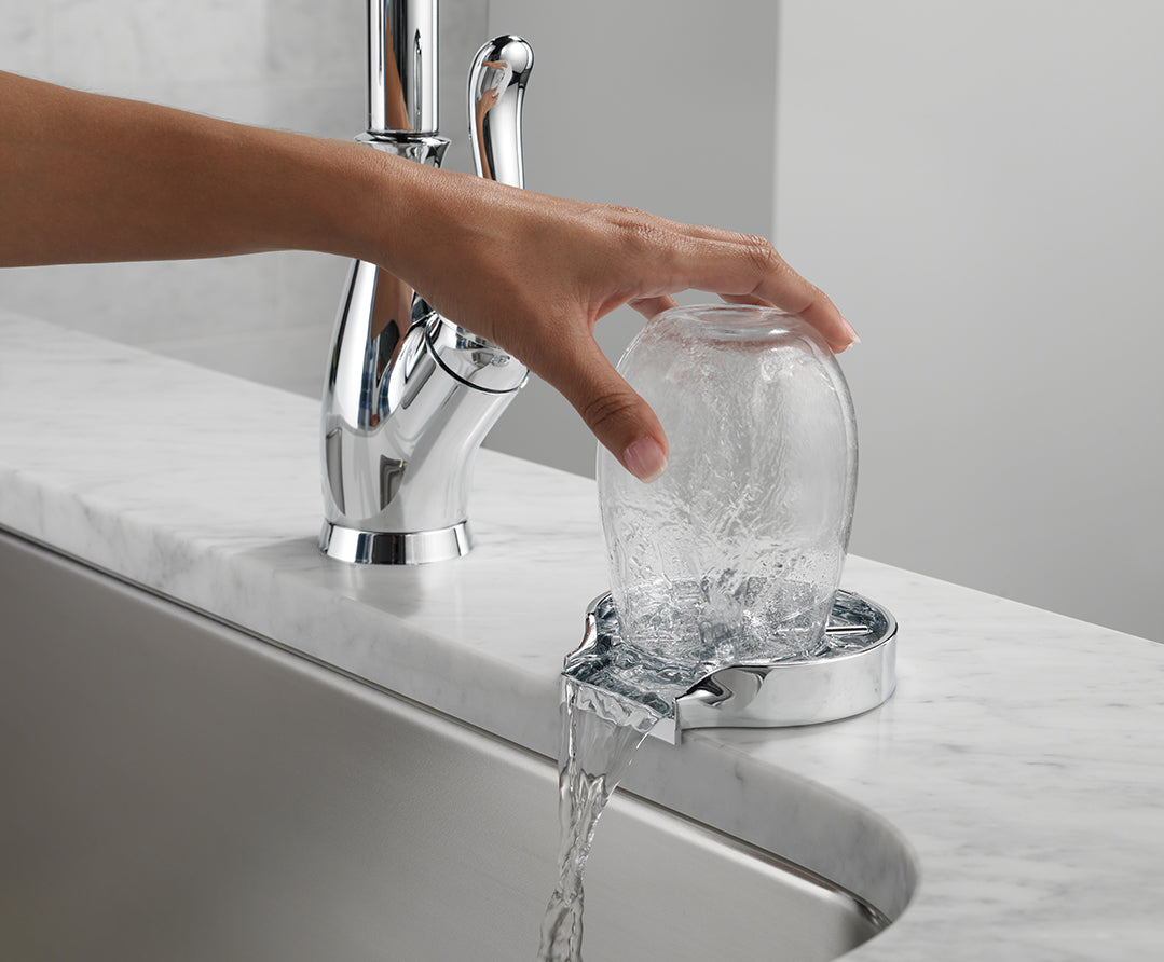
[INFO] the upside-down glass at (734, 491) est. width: 8.7cm
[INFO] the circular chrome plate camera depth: 74.6cm
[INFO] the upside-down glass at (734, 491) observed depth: 74.4cm
